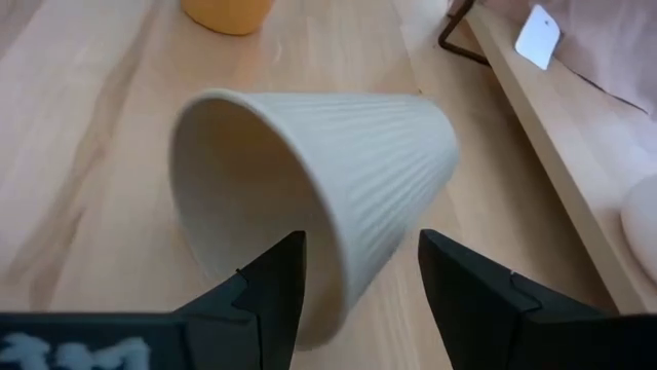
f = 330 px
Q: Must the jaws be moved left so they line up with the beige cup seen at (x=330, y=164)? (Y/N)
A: Y.
